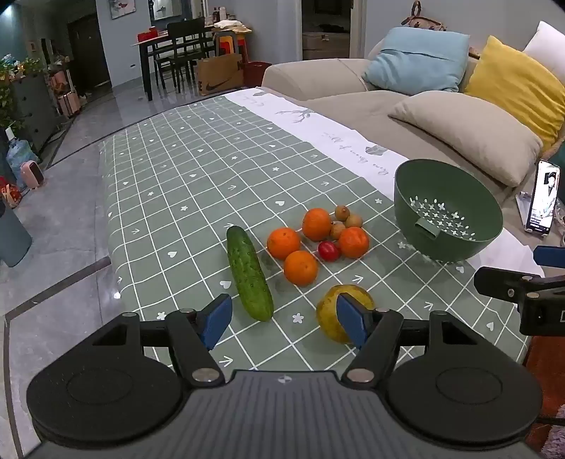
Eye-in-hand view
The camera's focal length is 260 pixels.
(1) From the camera, how far is the point at (420, 50)? Roughly is fine. Reply in plain English.
Solution: The range from the camera to the point at (420, 50) is 82 centimetres.
(2) Depth comparison between the point at (376, 203) and the point at (278, 169): which is farther? Reply in plain English.
Solution: Of the point at (376, 203) and the point at (278, 169), the more distant from the viewpoint is the point at (278, 169).
(3) Range to the point at (355, 147)? Roughly is fine. Reply in plain English.
Solution: In this image, the depth of the point at (355, 147) is roughly 59 centimetres.
(4) What distance is the point at (117, 306) from the camera at? Roughly is fine. Reply in plain English.
Solution: Along the camera's viewing axis, the point at (117, 306) is 76 centimetres out.
